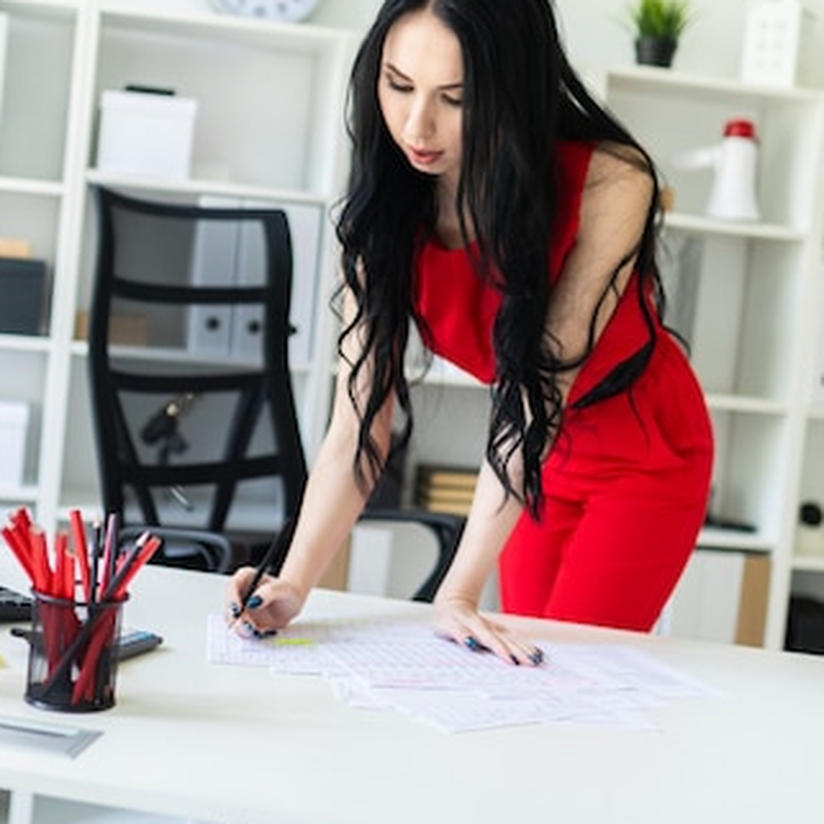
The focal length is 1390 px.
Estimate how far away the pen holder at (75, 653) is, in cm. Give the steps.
Edges: (75, 601), (75, 712)
Real size ≈ 9.4 cm
Apparent size = 712 - 601 = 111 px
Depth = focal length × real size / apparent size = 1390 × 9.4 / 111 = 117.7 cm
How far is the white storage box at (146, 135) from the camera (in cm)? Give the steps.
Edges: (97, 135), (195, 135)
Real size ≈ 21.5 cm
Apparent size = 195 - 97 = 98 px
Depth = focal length × real size / apparent size = 1390 × 21.5 / 98 = 304.9 cm
